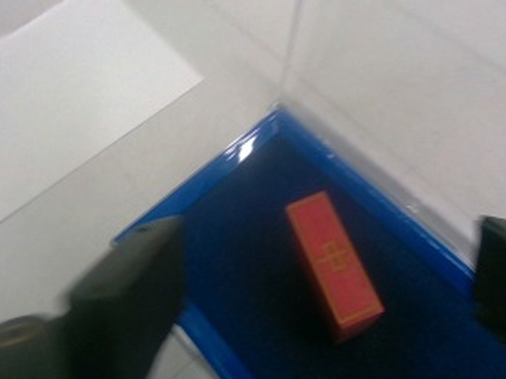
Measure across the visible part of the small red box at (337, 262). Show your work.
Real span ≈ 1.2 cm
Endpoints: (309, 275), (358, 254)
Apparent span = √((358 - 309)² + (275 - 254)²) = 53 px
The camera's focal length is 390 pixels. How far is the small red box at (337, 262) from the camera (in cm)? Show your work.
Depth = focal length · real span / apparent span = 390 · 1.2 / 53 = 8.8 cm
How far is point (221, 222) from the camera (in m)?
0.144
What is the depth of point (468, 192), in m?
0.158
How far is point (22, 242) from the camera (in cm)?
16.5
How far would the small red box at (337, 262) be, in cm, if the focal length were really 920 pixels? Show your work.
Depth = focal length · real span / apparent span = 920 · 1.2 / 53 = 20.8 cm
